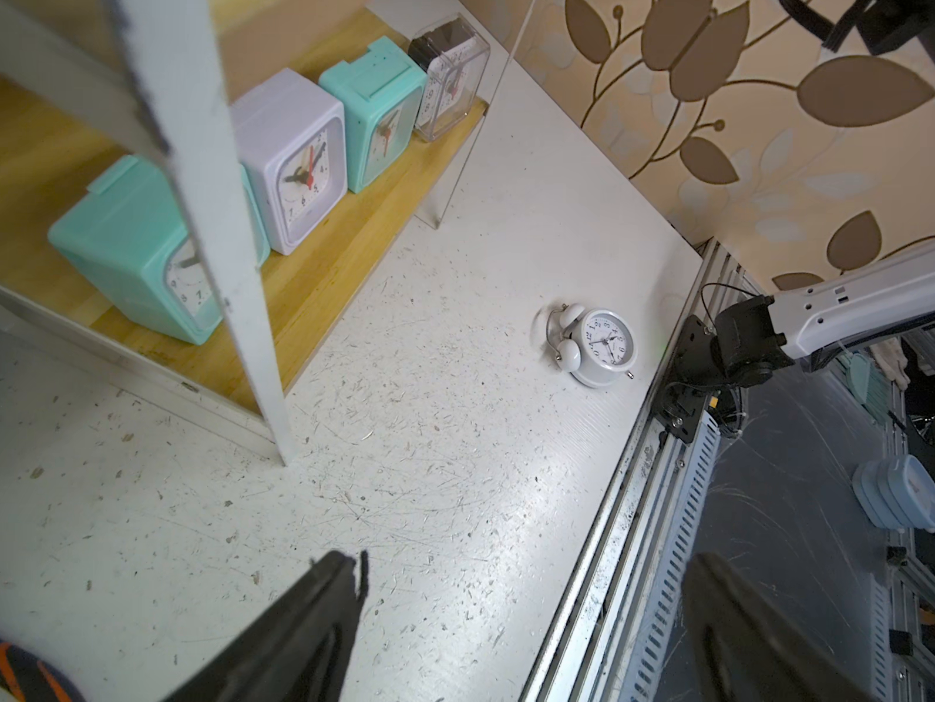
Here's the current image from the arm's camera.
Relative to my gripper, is the teal clock at 123,237 on the left or the right?
Answer: left
How far does the TCP still need to travel forward to reach the level of the teal clock at 123,237? Report lengths in metres. A rough figure will do.
Answer: 0.08 meters
